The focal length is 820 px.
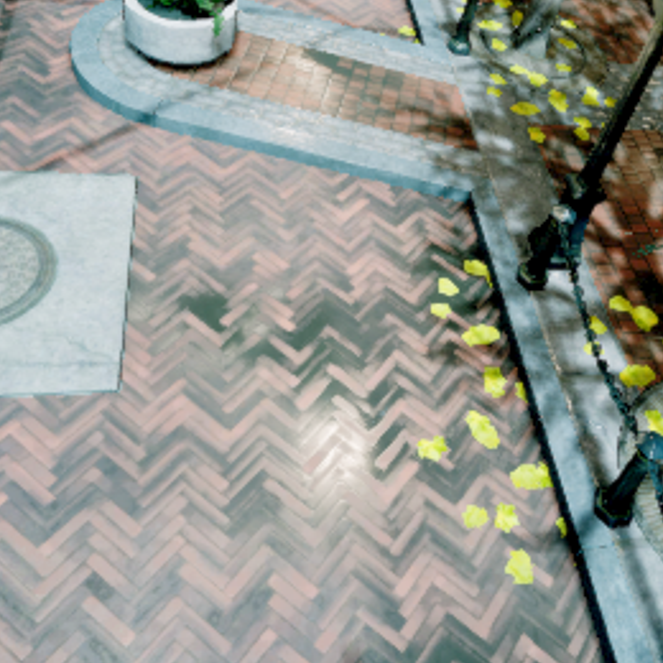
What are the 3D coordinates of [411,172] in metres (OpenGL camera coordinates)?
(0.75, 1.48, -7.35)

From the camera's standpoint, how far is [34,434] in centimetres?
563

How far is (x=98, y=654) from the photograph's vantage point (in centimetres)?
497

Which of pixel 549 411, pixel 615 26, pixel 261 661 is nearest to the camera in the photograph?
pixel 261 661

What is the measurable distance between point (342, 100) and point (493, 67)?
1.93 metres

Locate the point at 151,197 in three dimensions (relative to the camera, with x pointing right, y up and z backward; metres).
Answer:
(-1.44, 1.15, -6.94)

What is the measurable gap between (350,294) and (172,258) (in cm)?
140

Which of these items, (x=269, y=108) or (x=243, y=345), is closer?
(x=243, y=345)

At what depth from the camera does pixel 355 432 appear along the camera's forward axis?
5907 millimetres

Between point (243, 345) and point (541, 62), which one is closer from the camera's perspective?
point (243, 345)

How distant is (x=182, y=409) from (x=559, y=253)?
3.26m

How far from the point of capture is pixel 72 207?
22.1 feet

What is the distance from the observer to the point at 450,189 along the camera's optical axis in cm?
735

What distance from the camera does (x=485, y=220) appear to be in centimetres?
711

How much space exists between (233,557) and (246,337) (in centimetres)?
158

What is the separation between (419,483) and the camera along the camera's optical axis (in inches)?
226

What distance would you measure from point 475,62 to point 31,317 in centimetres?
524

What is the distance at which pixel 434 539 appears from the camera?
5.53 meters

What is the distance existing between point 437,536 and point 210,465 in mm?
1530

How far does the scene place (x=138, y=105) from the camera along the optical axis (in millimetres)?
7356

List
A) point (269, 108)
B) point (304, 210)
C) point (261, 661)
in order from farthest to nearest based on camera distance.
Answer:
point (269, 108), point (304, 210), point (261, 661)

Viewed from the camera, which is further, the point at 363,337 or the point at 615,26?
the point at 615,26

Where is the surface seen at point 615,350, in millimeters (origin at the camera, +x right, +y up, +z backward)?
(2308, -145, -6451)
